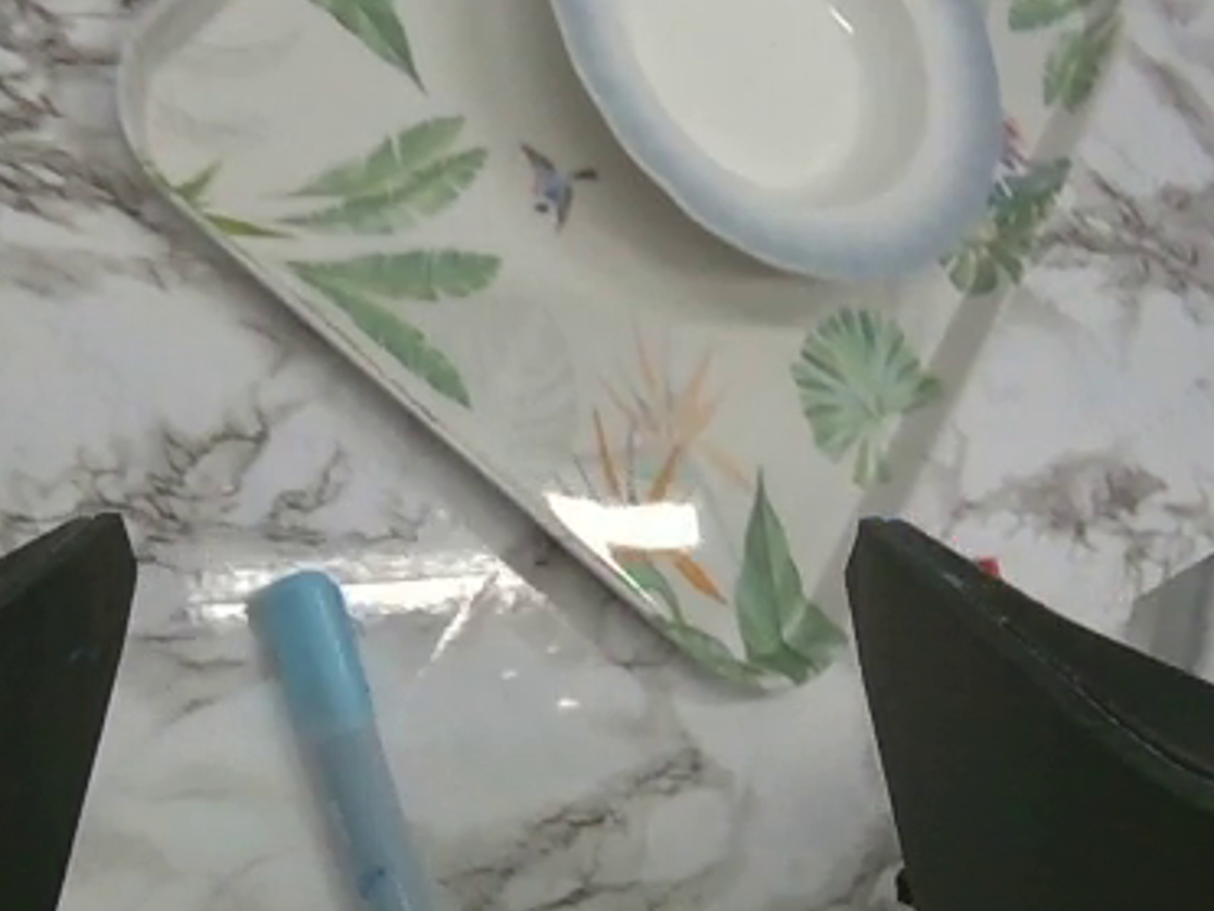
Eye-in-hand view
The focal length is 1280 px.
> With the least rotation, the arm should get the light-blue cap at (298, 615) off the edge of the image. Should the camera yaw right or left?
right
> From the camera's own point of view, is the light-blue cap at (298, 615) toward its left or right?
left
